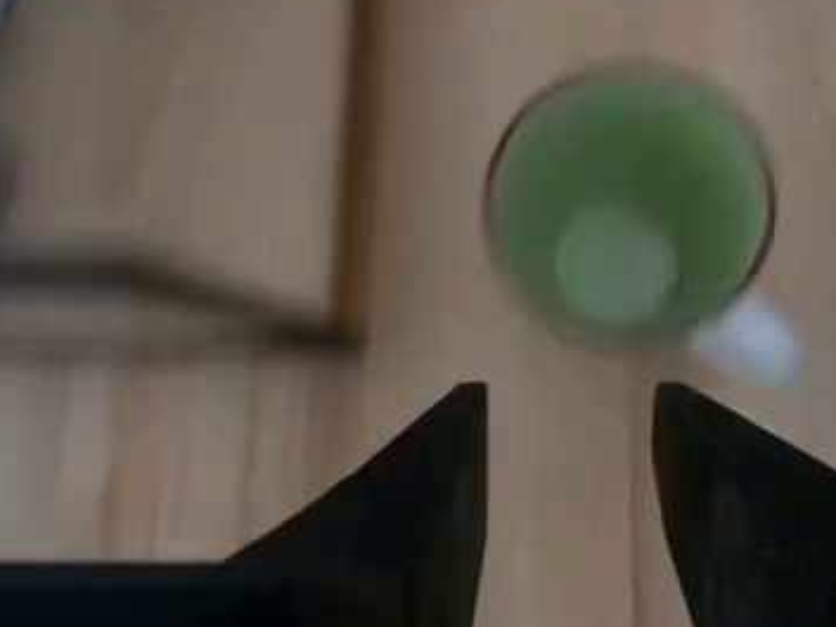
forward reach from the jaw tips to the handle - 0.198 meters
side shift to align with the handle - right: 0.088 meters
